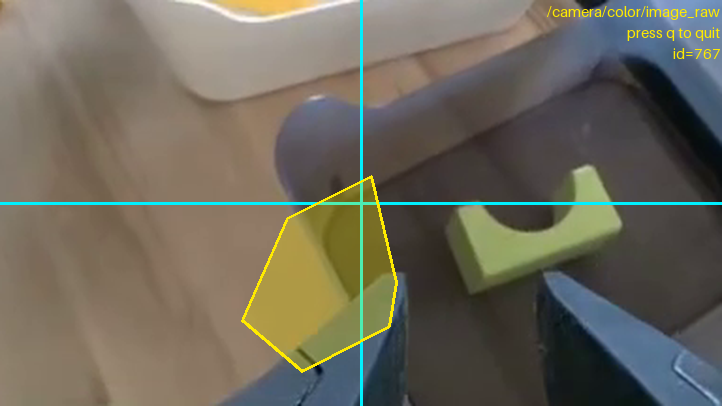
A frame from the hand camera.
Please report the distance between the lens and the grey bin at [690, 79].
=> I'd estimate 265 mm.
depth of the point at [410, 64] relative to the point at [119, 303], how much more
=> 46 mm more distance.
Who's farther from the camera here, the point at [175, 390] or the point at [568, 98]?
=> The point at [568, 98] is more distant.
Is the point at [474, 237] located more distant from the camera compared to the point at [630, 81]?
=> nope
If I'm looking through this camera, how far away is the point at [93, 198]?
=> 259 mm.
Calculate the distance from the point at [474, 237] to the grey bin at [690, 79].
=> About 132 mm apart.
